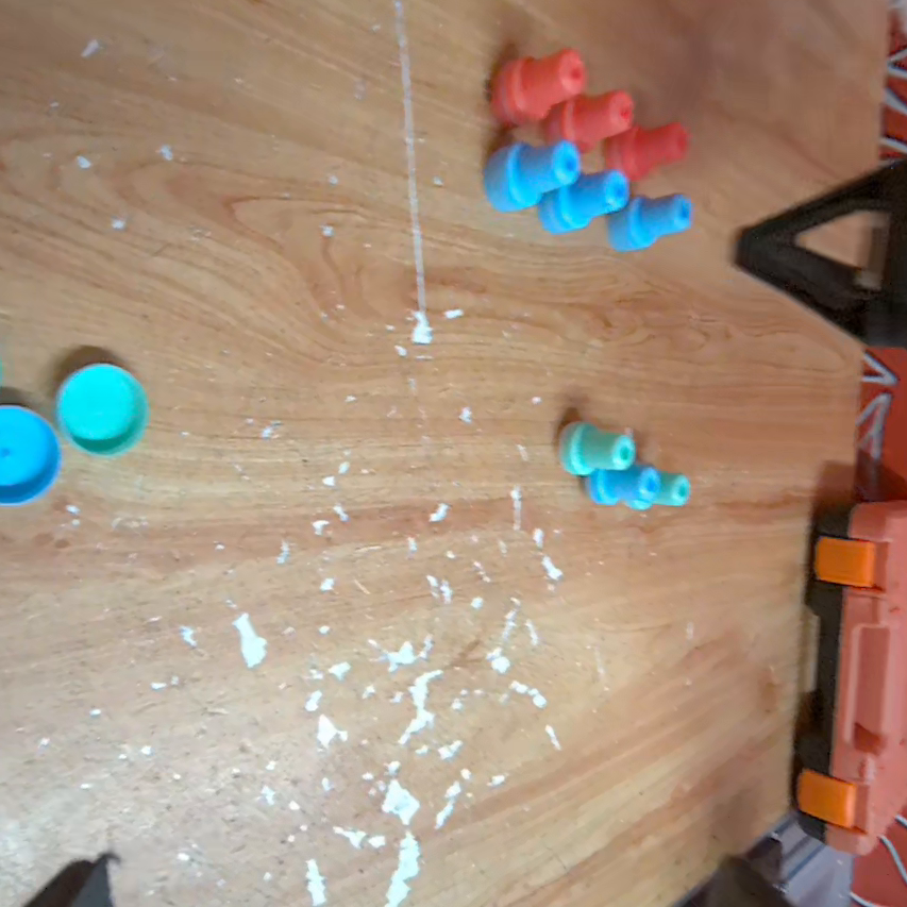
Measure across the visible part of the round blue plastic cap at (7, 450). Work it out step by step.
Actual size: about 2.7 cm
Edges: (7, 405), (7, 504)
Size in the image = 504 - 405 = 99 px
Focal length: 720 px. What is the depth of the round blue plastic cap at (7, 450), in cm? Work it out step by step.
Distance = focal length * actual size / size in the image = 720 * 2.7 / 99 = 19.6 cm
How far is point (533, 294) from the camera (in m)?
0.355
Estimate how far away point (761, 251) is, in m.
0.317
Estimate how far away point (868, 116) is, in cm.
62.6
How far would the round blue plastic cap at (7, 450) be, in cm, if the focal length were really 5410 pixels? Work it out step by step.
Distance = focal length * actual size / size in the image = 5410 * 2.7 / 99 = 147.5 cm
